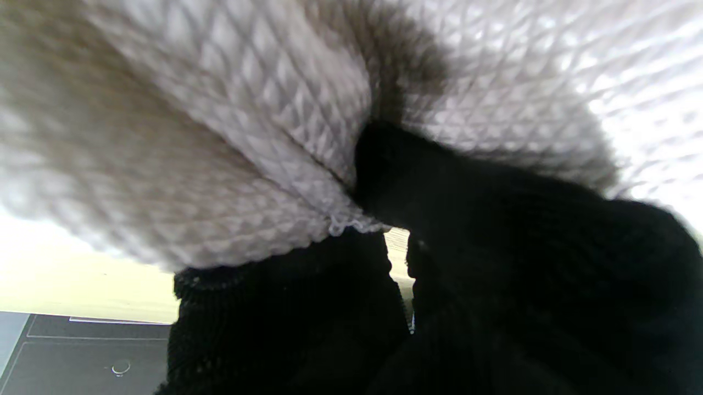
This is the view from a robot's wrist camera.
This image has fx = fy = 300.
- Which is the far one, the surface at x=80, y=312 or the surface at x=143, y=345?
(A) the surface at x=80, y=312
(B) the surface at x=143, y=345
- (B)
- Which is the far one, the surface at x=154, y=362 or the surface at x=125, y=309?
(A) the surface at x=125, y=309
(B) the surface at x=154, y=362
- (B)
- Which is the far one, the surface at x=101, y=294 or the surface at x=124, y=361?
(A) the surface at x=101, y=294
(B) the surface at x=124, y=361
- (B)
